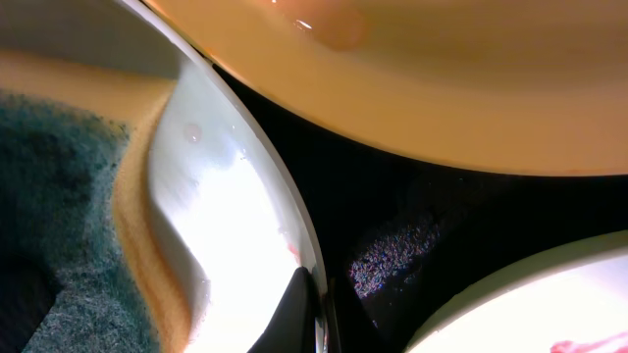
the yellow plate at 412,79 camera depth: 74 mm.
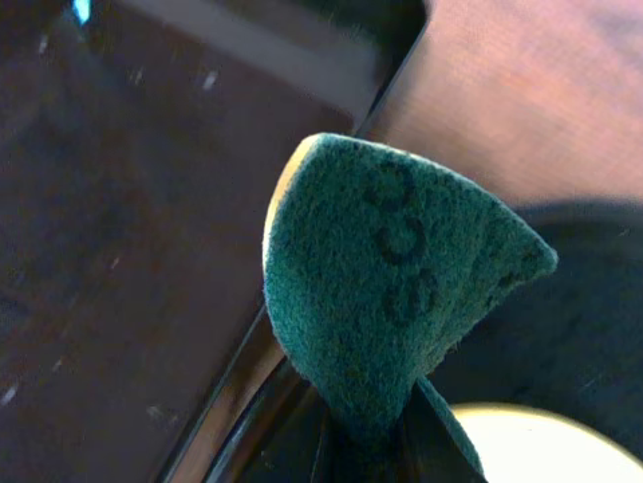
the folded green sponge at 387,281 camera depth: 73 mm.
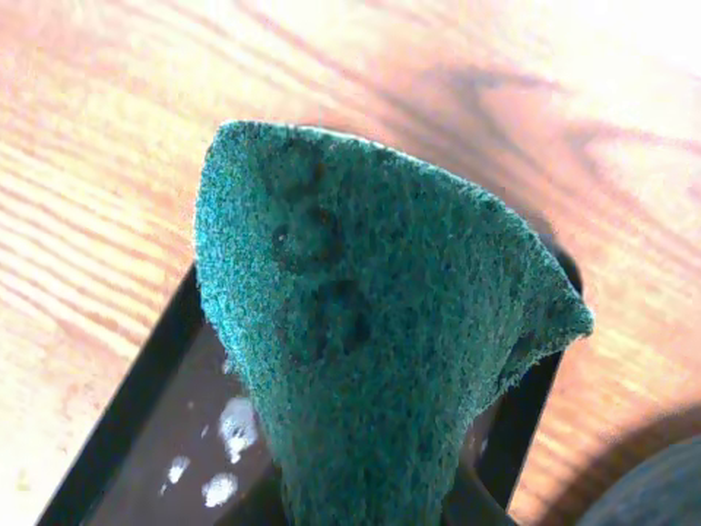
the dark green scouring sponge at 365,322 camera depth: 67 mm.
